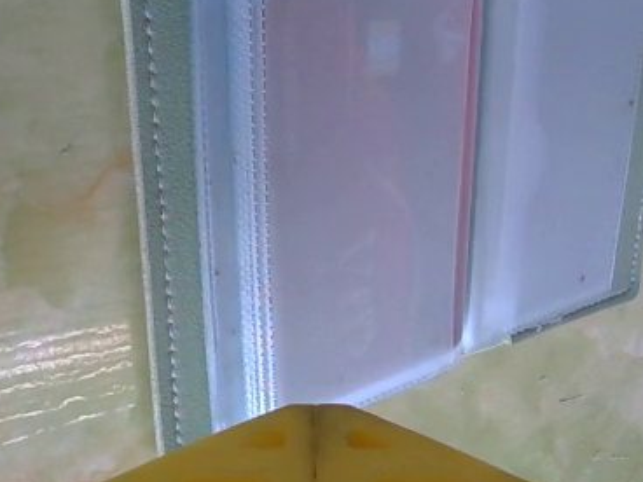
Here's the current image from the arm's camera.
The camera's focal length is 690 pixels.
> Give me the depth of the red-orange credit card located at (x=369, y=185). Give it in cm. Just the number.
14.2
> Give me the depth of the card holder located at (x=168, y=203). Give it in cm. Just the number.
12.5
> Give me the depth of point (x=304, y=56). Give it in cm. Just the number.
12.4
